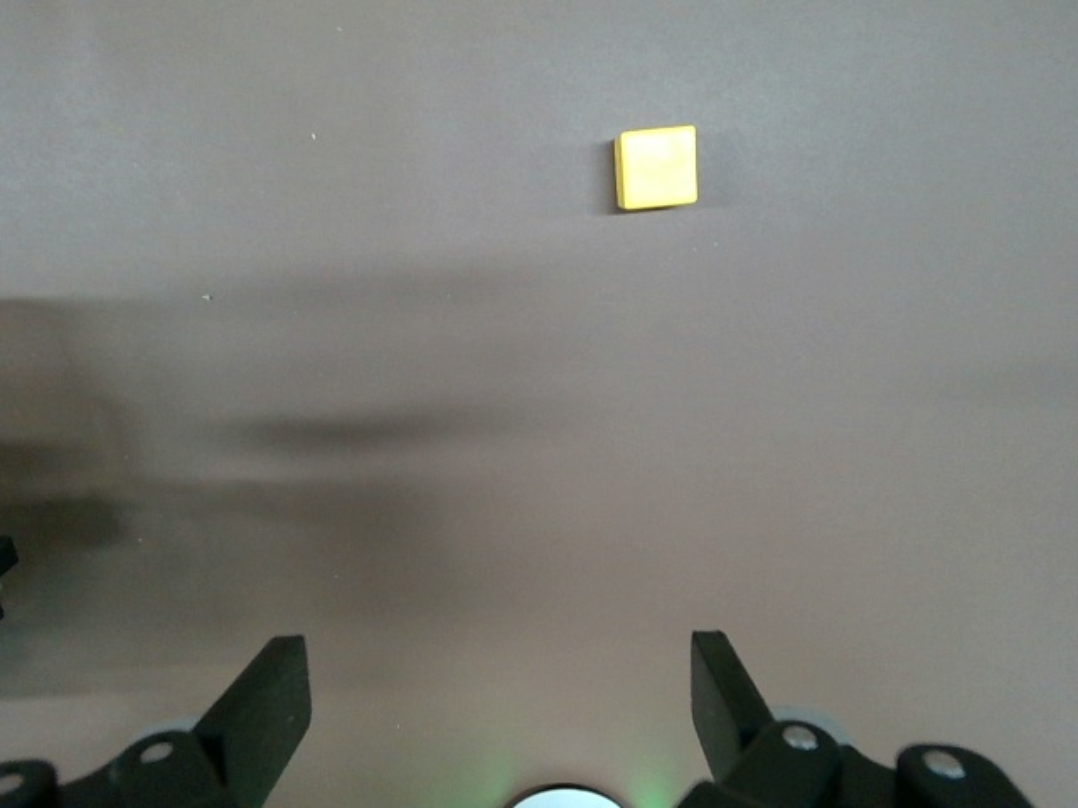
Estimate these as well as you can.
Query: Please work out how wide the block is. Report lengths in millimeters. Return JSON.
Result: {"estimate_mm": 56}
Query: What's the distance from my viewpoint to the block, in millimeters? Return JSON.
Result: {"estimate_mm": 447}
